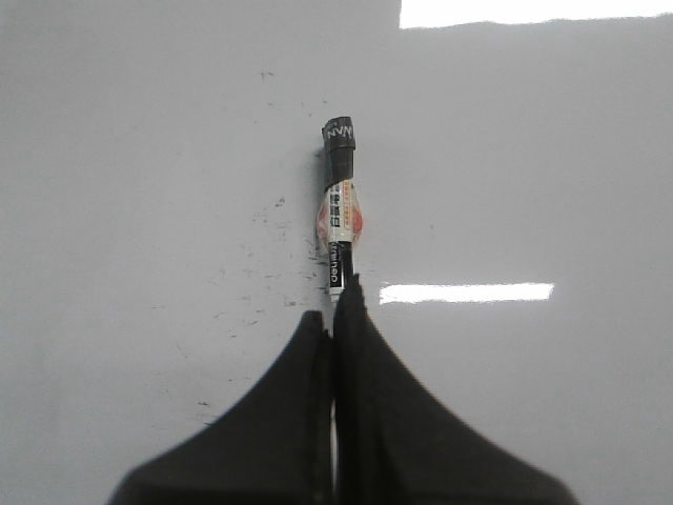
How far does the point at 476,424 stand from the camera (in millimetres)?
319

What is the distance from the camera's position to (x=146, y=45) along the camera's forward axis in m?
0.369

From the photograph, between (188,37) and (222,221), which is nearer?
(222,221)

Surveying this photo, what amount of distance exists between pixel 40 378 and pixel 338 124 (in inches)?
9.70

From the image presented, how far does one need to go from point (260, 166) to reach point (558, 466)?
26.6 cm

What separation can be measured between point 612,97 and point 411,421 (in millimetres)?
352

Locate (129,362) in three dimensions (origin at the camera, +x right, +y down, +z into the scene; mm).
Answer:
(-131, 84, 329)

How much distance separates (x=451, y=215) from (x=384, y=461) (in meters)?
0.288

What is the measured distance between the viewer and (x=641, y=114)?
353 millimetres

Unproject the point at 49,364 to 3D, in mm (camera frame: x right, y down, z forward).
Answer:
(-182, 86, 329)

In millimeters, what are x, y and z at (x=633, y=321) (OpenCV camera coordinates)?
(187, 58, 329)

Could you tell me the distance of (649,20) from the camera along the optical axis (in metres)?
0.365

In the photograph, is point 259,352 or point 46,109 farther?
point 46,109

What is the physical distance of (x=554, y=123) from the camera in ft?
1.158

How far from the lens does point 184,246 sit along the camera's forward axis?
342 millimetres

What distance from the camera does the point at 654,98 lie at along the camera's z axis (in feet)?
1.164

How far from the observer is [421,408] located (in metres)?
0.080

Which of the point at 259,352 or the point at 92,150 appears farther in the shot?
the point at 92,150

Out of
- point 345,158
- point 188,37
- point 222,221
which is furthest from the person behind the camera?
point 188,37

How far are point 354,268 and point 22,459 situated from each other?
236 millimetres

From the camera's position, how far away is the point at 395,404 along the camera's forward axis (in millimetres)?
81

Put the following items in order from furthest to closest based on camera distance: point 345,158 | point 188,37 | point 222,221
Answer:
point 188,37, point 222,221, point 345,158

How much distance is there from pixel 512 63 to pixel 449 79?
0.045 m
